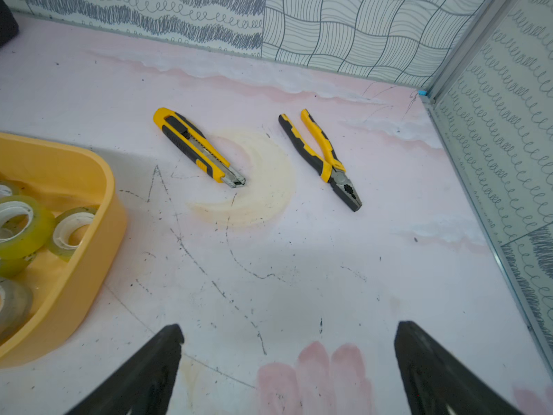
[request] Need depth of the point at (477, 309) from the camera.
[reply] Close to 26.1 cm.
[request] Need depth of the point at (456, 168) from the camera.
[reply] Close to 37.7 cm.
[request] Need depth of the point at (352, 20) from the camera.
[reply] Close to 43.9 cm.
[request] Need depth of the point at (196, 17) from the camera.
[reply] Close to 44.7 cm.
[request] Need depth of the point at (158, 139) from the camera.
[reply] Close to 32.0 cm.
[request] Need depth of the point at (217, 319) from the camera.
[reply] Close to 22.1 cm.
